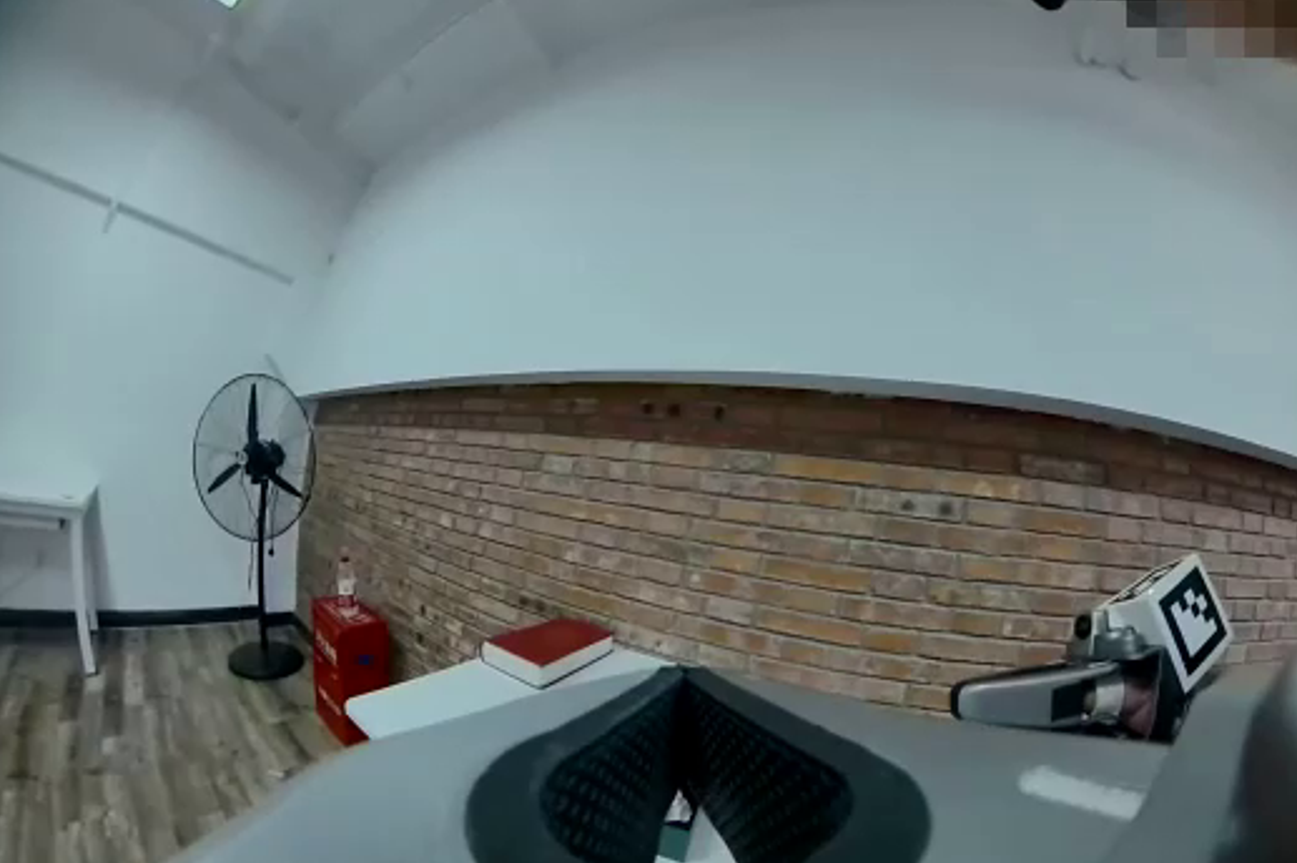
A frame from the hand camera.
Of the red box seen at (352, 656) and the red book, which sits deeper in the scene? the red box
